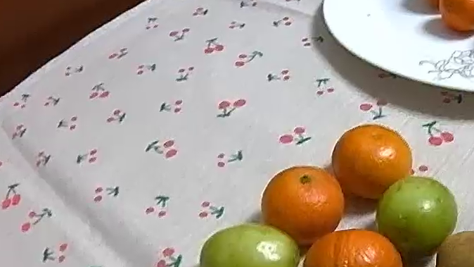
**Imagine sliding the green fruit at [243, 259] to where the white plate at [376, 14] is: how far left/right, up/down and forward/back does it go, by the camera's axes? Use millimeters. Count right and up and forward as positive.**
[69, 130, 129]

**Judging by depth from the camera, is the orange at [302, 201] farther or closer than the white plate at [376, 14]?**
closer

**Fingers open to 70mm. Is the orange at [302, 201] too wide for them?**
no

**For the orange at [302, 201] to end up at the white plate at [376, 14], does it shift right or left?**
right

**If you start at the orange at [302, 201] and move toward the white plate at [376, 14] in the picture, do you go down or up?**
up

